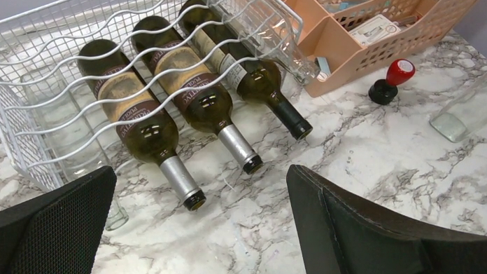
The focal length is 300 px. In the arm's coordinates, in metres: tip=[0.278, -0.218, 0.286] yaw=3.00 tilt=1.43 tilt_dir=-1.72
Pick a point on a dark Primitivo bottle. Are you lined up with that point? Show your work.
Dark Primitivo bottle: at (252, 77)
Spot straight below the gripper: (197, 263)
Error right in the image ≈ 0.074 m
Error up in the image ≈ 0.241 m
Image right, in the arm's axes = (cos(yaw), sin(yaw)) = (cos(3.00), sin(3.00)) = (-0.990, 0.141)
Image up, in the arm's axes = (-sin(yaw), cos(yaw)) = (-0.141, -0.990)
Move = error right * image right + error up * image up = 0.074 * (-0.990, 0.141) + 0.241 * (-0.141, -0.990) = (-0.107, -0.228) m
Goal = tip + move = (0.278, -0.218) + (-0.107, -0.228) = (0.171, -0.446) m
Distance to move = sqrt((-0.107)^2 + (-0.228)^2) = 0.252 m
Lined up (within 0.02 m)? 0.252 >= 0.02, so no
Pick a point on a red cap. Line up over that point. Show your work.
Red cap: at (401, 70)
Spot straight below the gripper: (197, 263)
Error right in the image ≈ 0.300 m
Error up in the image ≈ 0.257 m
Image right, in the arm's axes = (cos(yaw), sin(yaw)) = (cos(3.00), sin(3.00)) = (-0.990, 0.141)
Image up, in the arm's axes = (-sin(yaw), cos(yaw)) = (-0.141, -0.990)
Move = error right * image right + error up * image up = 0.300 * (-0.990, 0.141) + 0.257 * (-0.141, -0.990) = (-0.333, -0.212) m
Goal = tip + move = (0.278, -0.218) + (-0.333, -0.212) = (-0.055, -0.430) m
Distance to move = sqrt((-0.333)^2 + (-0.212)^2) = 0.395 m
Lined up before the move (within 0.02 m)? 0.395 >= 0.02, so no
